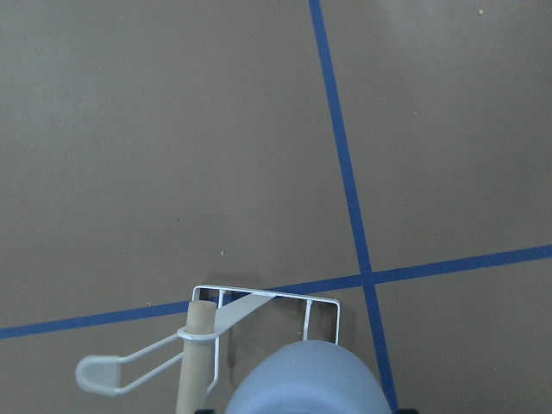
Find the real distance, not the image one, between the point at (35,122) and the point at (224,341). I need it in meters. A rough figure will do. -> about 0.31 metres
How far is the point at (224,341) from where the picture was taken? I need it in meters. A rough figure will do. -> about 0.36 metres
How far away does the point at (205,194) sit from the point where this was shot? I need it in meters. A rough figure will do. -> about 0.38 metres
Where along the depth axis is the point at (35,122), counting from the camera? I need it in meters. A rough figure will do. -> about 0.43 metres
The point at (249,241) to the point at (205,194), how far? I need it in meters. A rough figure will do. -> about 0.06 metres
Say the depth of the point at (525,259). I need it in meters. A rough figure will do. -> about 0.32 metres
